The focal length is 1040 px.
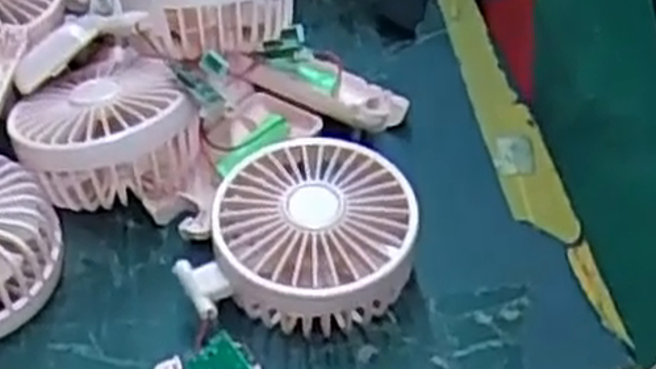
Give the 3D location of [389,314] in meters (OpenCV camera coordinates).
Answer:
(0.027, 0.056, 0.460)

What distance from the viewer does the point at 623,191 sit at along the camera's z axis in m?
1.430

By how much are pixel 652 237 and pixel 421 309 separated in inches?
38.58

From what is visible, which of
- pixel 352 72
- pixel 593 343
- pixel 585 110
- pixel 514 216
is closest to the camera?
pixel 593 343

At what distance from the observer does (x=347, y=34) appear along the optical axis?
58.7 cm

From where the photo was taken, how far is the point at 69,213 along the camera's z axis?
1.584 ft

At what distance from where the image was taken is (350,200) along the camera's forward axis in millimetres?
450

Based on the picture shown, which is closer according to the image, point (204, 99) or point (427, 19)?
point (204, 99)

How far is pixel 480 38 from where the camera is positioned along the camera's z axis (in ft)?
1.962

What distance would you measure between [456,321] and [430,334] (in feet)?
0.044

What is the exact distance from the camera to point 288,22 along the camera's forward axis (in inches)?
21.08

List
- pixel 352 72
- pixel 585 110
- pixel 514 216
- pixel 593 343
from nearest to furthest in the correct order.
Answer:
pixel 593 343, pixel 514 216, pixel 352 72, pixel 585 110

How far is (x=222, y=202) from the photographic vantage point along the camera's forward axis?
1.476 feet

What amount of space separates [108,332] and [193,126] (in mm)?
101

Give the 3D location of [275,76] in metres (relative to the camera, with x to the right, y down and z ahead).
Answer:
(-0.027, -0.055, 0.532)

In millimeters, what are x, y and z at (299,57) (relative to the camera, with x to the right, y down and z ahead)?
(-15, -65, 530)

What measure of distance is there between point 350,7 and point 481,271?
0.659 ft

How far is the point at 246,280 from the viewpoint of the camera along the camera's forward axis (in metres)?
0.430

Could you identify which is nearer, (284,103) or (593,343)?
(593,343)

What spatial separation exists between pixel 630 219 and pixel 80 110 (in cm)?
105.3

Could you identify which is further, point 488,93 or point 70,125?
point 488,93

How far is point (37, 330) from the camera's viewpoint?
461 mm
